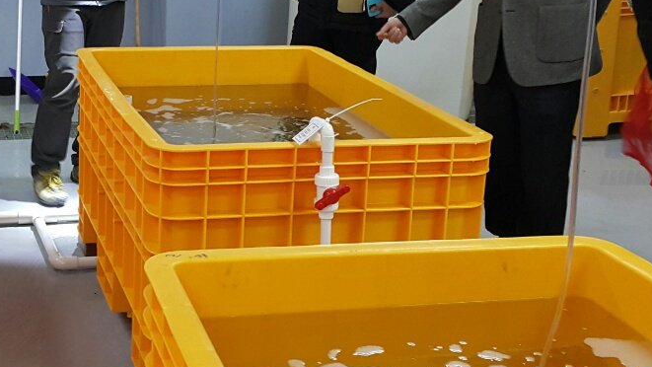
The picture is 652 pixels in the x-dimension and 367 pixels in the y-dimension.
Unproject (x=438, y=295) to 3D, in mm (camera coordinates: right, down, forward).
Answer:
(152, 153, 1373)

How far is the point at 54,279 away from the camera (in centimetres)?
258

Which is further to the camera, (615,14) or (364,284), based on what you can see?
(615,14)

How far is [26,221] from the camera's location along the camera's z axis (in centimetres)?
296

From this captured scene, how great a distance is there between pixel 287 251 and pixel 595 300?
466 mm

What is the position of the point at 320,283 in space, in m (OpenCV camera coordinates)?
(-0.01, 0.13, 1.29)

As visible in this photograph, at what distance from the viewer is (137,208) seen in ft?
5.98

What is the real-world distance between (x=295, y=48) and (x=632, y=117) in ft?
3.45

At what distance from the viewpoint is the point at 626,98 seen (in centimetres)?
457

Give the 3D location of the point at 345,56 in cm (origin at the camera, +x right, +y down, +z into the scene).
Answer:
(6, -41, 308)

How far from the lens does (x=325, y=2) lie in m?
3.01

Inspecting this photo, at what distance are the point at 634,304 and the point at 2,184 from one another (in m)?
2.50

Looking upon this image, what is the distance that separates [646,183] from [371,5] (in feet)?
5.26

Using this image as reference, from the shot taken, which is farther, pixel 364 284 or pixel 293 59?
pixel 293 59

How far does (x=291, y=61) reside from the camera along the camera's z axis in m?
2.73

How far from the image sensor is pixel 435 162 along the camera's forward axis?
5.81 ft

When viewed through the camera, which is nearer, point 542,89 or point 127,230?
point 127,230

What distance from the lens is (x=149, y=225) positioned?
170 centimetres

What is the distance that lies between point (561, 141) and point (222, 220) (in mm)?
1043

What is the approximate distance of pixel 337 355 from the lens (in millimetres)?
1258

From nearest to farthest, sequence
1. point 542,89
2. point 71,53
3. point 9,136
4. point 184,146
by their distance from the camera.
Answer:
point 184,146 → point 542,89 → point 71,53 → point 9,136

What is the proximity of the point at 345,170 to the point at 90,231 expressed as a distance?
1200mm

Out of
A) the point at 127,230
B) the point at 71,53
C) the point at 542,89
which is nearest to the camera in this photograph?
the point at 127,230
